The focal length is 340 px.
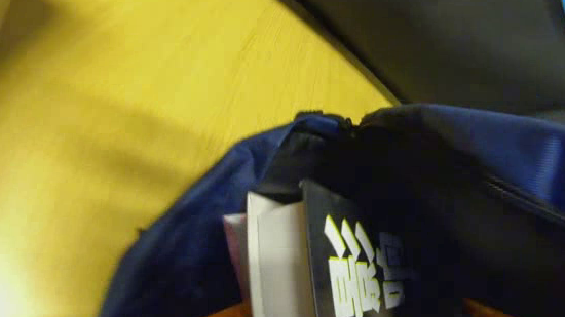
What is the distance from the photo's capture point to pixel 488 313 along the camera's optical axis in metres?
0.10

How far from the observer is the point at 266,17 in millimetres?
384

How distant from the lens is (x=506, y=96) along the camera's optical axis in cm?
44.5

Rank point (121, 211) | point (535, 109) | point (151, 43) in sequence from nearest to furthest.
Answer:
point (121, 211)
point (151, 43)
point (535, 109)

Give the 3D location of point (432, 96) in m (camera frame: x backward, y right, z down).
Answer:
(-0.499, 0.247, -0.120)

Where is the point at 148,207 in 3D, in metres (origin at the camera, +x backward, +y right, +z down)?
(-0.196, -0.087, 0.034)

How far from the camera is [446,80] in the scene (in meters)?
0.45

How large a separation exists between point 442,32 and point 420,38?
0.03m

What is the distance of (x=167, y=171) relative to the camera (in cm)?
21.8

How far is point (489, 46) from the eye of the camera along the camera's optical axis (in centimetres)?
37.5

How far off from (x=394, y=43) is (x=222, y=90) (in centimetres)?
27.8

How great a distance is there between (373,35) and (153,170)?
0.36 metres

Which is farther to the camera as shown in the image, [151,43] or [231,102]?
[231,102]

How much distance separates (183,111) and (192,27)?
0.11 meters

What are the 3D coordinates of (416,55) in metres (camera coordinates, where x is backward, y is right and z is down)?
(-0.430, 0.188, -0.174)

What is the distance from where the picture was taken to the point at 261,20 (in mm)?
375

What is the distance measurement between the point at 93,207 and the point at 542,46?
0.56 metres

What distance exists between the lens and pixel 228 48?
31.4 cm

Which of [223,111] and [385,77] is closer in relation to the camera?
[223,111]

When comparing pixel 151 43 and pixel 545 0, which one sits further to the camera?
pixel 545 0

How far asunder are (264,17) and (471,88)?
34.1 cm

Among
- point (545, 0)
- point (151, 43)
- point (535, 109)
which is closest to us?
point (151, 43)

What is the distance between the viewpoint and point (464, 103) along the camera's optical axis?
1.596ft
